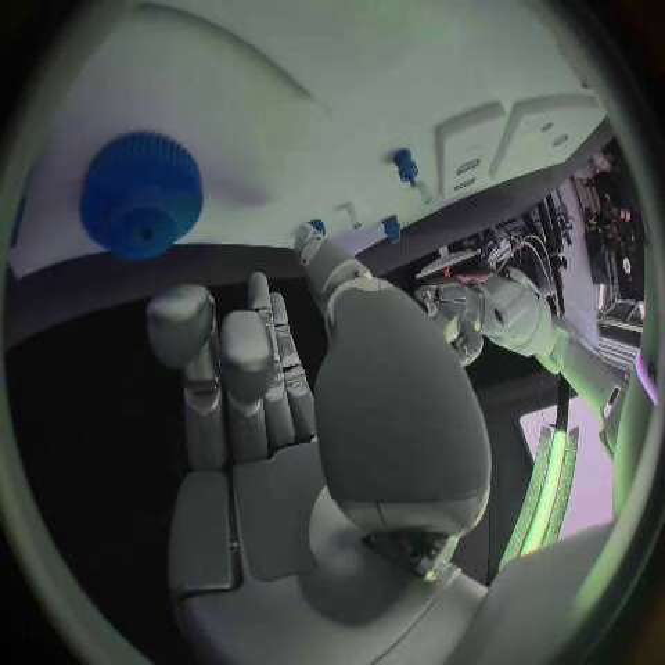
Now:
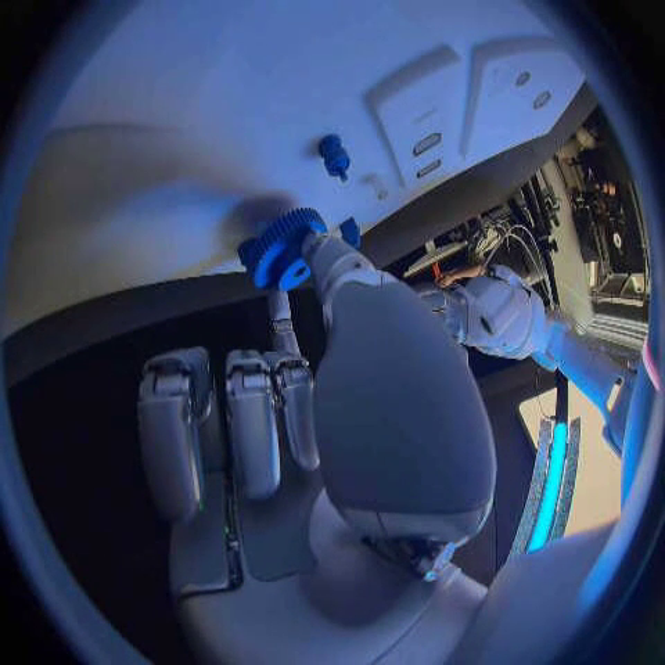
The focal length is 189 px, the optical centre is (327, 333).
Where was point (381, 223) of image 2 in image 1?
[414, 224]
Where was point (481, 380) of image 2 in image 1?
[481, 391]
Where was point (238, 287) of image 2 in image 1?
[281, 266]
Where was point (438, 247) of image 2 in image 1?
[452, 252]
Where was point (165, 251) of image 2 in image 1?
[243, 215]
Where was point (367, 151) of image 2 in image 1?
[424, 165]
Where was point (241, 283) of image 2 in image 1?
[285, 262]
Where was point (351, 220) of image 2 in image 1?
[393, 218]
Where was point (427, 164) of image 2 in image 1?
[464, 180]
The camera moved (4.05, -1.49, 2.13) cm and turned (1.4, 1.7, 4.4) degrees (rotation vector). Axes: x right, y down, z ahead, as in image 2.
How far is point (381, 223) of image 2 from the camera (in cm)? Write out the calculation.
Match in image 1: (414, 224)
Lens distortion: too large to triangulate
Estimated depth: about 24.4 cm
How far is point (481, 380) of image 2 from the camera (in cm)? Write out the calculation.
Match in image 1: (481, 391)
Lens distortion: too large to triangulate
Estimated depth: about 213.5 cm
